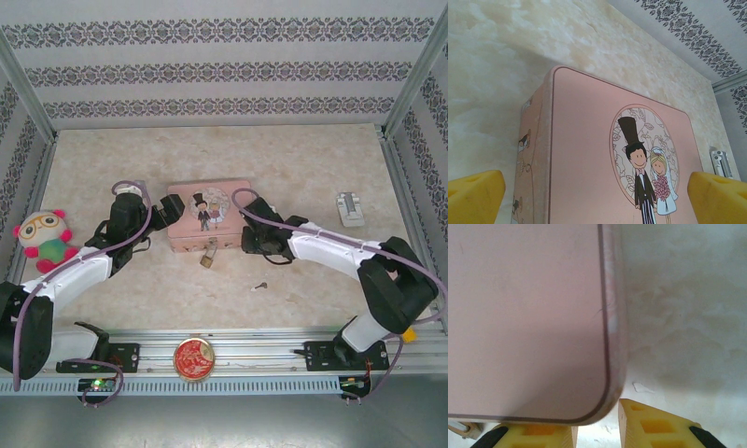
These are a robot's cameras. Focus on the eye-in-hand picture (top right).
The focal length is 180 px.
**How distant is the lid at x=588, y=154 from the gripper fingertips?
Options: 0.117 m | 0.060 m | 0.229 m**
0.060 m

